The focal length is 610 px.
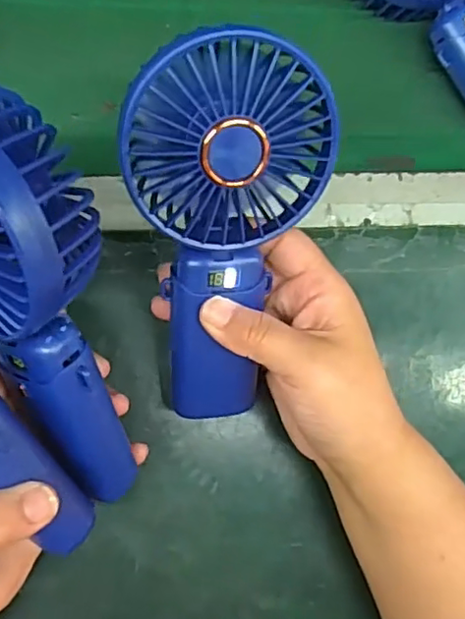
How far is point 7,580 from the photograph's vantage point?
0.277 m

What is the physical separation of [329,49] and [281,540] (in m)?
0.299

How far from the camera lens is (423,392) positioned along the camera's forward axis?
1.182ft

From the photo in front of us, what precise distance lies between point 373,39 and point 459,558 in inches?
11.89

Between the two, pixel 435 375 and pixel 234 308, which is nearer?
pixel 234 308

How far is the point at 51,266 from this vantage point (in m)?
0.190

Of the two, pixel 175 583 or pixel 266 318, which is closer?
pixel 266 318

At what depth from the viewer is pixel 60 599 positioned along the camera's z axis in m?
0.323

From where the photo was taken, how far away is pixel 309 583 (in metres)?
0.346

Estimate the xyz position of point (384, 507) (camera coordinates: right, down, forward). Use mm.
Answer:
(70, 91, 289)

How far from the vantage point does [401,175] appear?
0.377 metres

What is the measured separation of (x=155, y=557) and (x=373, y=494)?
0.411 feet

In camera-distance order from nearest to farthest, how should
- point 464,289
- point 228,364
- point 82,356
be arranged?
point 82,356 → point 228,364 → point 464,289

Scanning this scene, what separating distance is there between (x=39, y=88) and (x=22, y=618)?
0.298 metres

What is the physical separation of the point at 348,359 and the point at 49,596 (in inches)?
8.01

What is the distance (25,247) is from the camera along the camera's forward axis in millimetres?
181

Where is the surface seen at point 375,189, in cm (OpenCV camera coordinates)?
(8.6, -7.3, 37.2)

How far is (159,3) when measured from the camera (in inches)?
14.52

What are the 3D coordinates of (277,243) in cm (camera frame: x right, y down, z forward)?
(2.1, -3.2, 29.1)

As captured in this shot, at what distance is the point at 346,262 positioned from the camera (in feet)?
1.179

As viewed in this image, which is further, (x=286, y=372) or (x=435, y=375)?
(x=435, y=375)

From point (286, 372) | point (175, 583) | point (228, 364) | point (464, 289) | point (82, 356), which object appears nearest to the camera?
point (82, 356)

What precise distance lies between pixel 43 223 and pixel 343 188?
229mm
